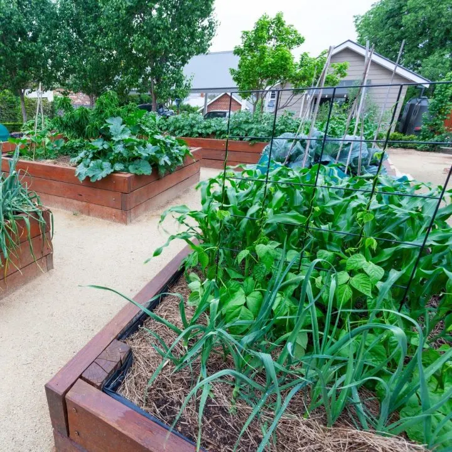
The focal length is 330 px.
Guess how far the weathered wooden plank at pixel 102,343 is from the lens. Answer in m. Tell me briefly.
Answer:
Approximately 1.61 m.
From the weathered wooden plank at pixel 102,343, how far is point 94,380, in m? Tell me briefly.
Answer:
It comes to 0.21 m.
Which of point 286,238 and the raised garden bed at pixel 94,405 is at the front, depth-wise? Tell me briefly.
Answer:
The raised garden bed at pixel 94,405 is closer.
